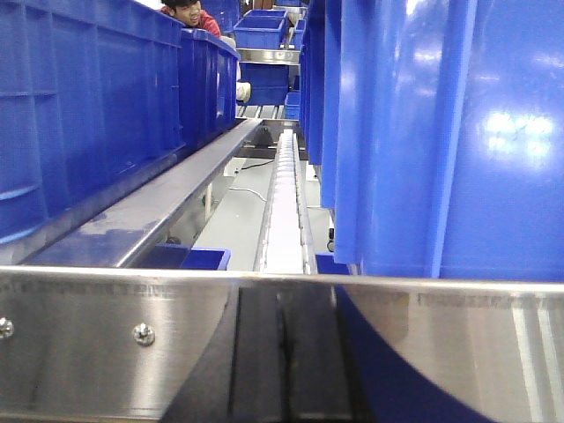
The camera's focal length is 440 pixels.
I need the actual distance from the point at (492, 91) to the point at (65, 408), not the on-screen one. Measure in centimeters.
Straight-line distance, the point at (492, 91) to the point at (65, 408): 22.8 centimeters.
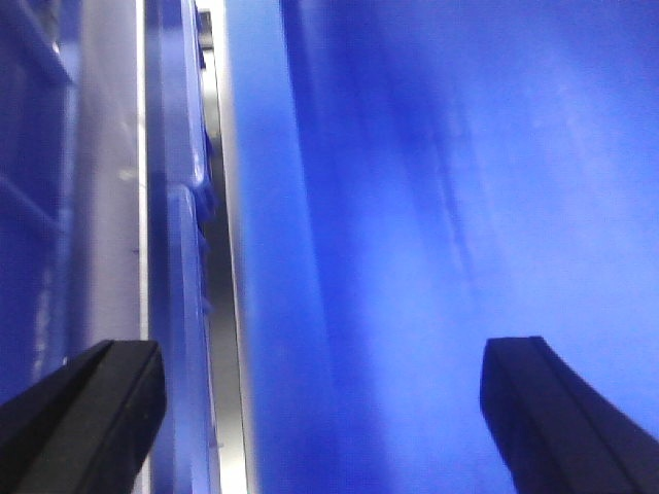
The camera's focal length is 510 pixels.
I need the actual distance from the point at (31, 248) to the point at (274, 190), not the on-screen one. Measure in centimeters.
Straight-line distance, the point at (31, 248) to the point at (274, 190): 12.9 centimeters.
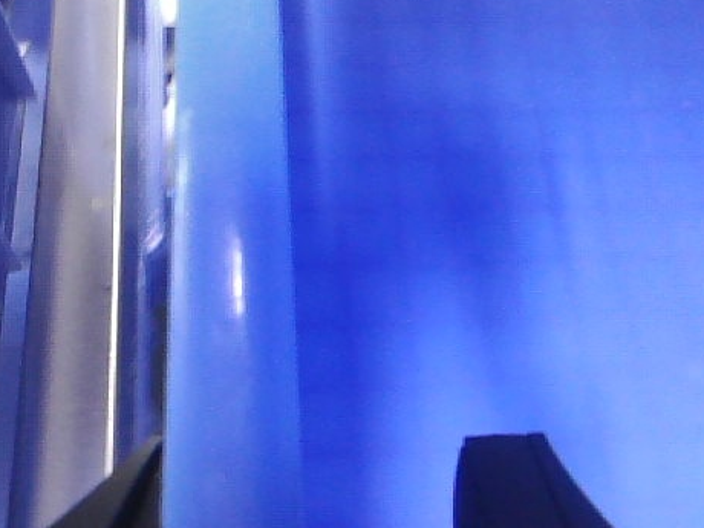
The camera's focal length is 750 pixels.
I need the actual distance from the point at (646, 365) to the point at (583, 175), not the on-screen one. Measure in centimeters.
Straight-line distance, the point at (646, 365) to the point at (583, 175): 7.4 centimeters.
